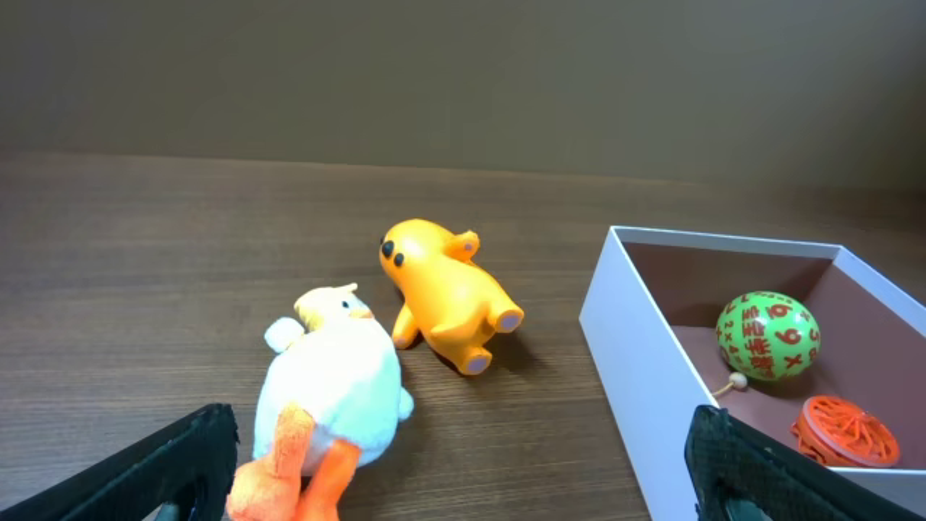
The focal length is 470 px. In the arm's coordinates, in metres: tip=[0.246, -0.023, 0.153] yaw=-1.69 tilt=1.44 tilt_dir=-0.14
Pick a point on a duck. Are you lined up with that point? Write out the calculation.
Duck: at (332, 390)
Spot straight below the gripper: below the image
Offset right in the image ≈ -0.050 m
Offset up in the image ≈ 0.091 m
Image right, in the arm's axes = (cos(yaw), sin(yaw)) = (cos(-1.69), sin(-1.69)) = (-0.119, -0.993)
Image up, in the arm's axes = (-sin(yaw), cos(yaw)) = (0.993, -0.119)
Move = offset right × image right + offset up × image up = -0.050 × (-0.119, -0.993) + 0.091 × (0.993, -0.119) = (0.096, 0.039) m
New position = tip + move = (0.246, -0.023) + (0.096, 0.039) = (0.342, 0.016) m
Length of the move = √(0.096² + 0.039²) = 0.104 m
Lined up (within 0.02 m)? 0.104 ≥ 0.02, so no
